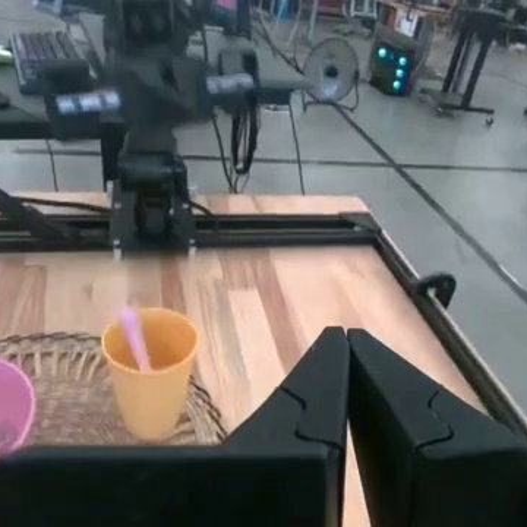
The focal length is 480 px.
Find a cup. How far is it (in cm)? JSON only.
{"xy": [151, 390], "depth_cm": 39.5}
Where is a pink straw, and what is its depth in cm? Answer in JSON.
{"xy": [129, 315], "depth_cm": 43.3}
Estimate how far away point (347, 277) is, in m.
0.731
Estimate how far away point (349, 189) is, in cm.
318.6
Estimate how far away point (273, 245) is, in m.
0.770
